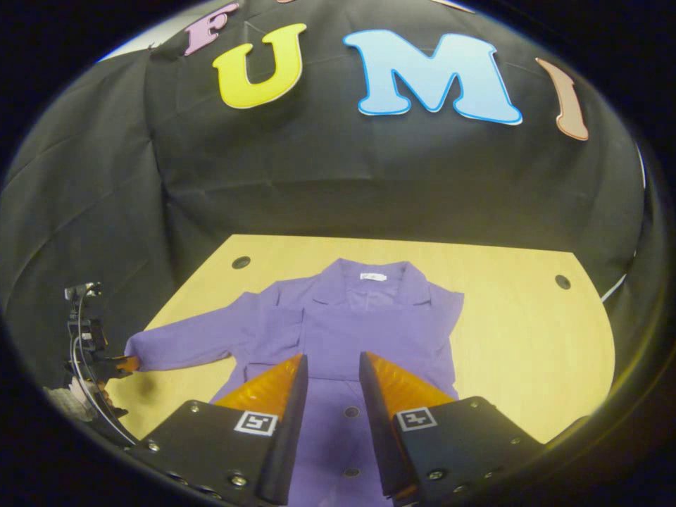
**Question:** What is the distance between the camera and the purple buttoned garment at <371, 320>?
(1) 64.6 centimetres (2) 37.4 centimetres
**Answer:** 2

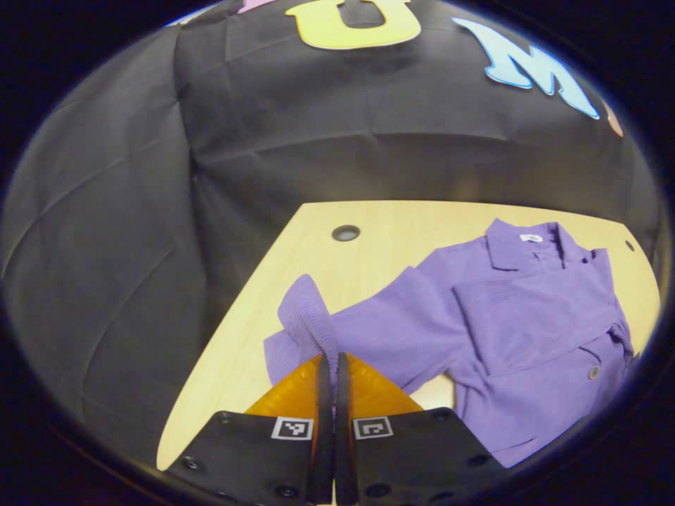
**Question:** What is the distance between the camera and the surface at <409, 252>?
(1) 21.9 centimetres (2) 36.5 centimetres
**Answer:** 2

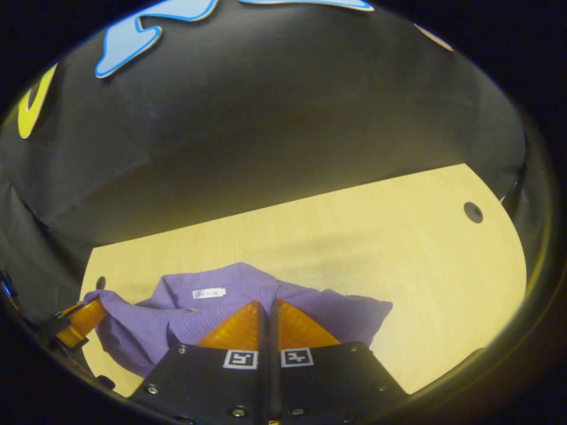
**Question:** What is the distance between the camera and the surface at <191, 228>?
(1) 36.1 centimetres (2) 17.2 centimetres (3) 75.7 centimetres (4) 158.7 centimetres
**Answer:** 1

